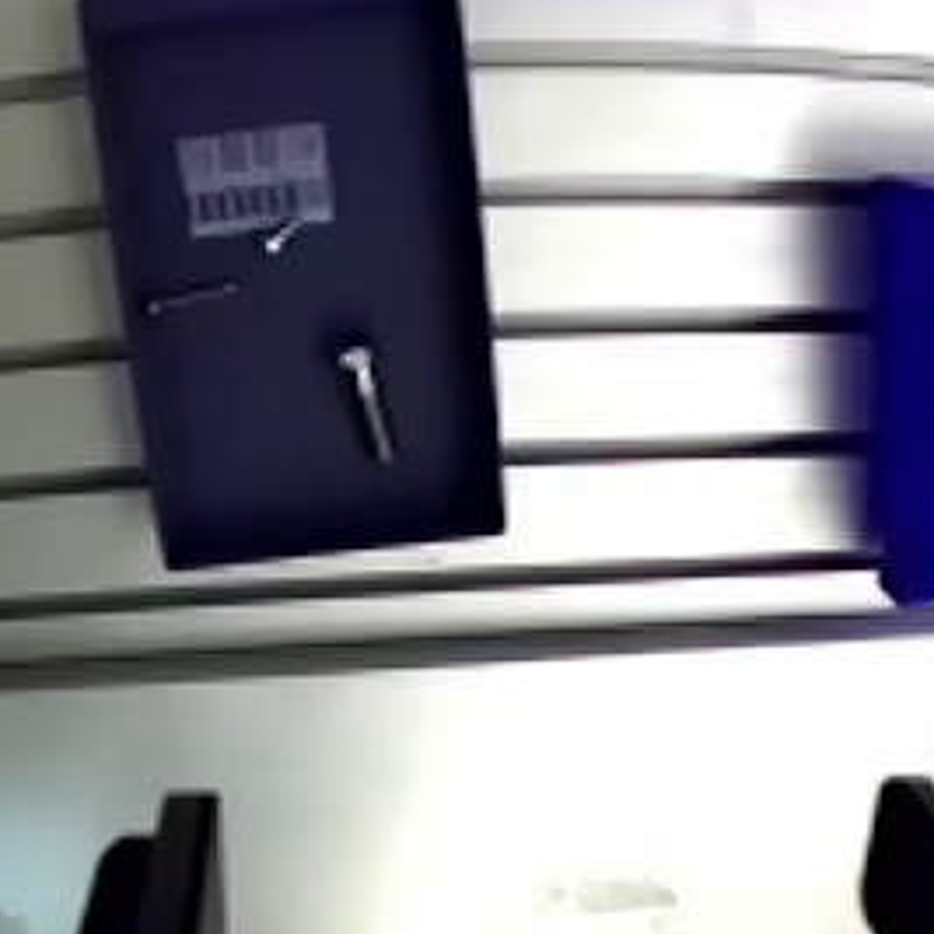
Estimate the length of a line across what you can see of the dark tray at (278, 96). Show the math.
Actual size ≈ 12.8 cm
Opposite edges: (121, 282), (480, 243)
Apparent size = √((480 - 121)² + (282 - 243)²) = 361 px
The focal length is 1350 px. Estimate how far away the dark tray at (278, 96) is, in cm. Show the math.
Distance from the camera = focal length · actual size / apparent size = 1350 · 12.8 / 361 = 47.9 cm
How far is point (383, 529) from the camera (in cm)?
49.9
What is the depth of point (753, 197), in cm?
46.3
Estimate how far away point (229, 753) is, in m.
0.541
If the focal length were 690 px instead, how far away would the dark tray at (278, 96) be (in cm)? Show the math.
Distance from the camera = focal length · actual size / apparent size = 690 · 12.8 / 361 = 24.5 cm
